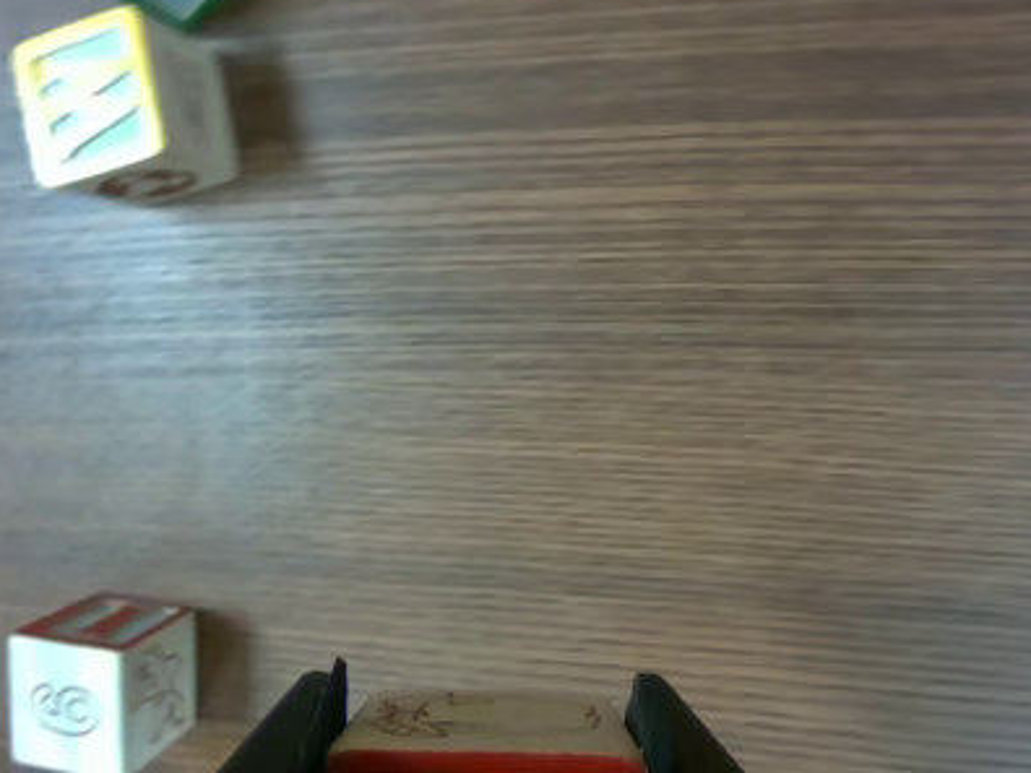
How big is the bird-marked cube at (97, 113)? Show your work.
True size ~ 4.2 cm
Endpoints: (24, 129), (223, 87)
Apparent size = sqrt((223 - 24)**2 + (129 - 87)**2) = 203 px
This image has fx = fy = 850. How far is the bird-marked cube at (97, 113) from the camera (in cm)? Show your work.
Depth = focal length * true size / apparent size = 850 * 4.2 / 203 = 17.6 cm
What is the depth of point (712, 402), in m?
0.177
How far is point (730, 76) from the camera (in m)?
0.170
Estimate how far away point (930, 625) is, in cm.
17.2
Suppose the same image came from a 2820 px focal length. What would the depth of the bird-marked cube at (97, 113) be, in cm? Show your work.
Depth = focal length * true size / apparent size = 2820 * 4.2 / 203 = 58.3 cm
